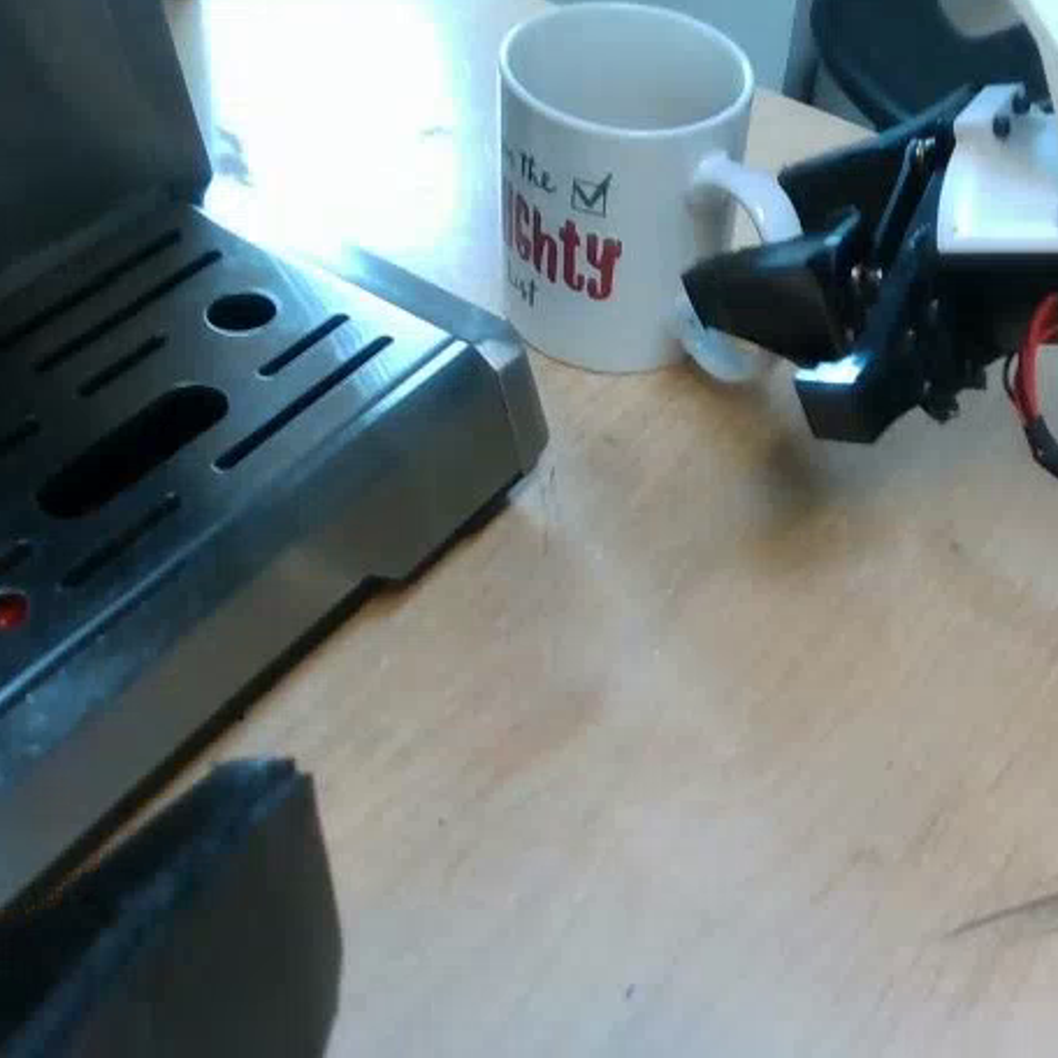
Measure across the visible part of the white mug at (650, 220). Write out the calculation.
Real size: about 11.9 cm
Opposite edges: (647, 7), (653, 366)
Apparent size = sqrt((653 - 647)^2 + (366 - 7)^2) = 359 px
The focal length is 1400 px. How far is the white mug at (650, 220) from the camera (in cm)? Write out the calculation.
Depth = focal length * real size / apparent size = 1400 * 11.9 / 359 = 46.4 cm
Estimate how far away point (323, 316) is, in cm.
39.8
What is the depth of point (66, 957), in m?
0.084
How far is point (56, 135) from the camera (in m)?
0.389
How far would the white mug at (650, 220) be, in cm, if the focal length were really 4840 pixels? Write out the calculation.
Depth = focal length * real size / apparent size = 4840 * 11.9 / 359 = 160.4 cm
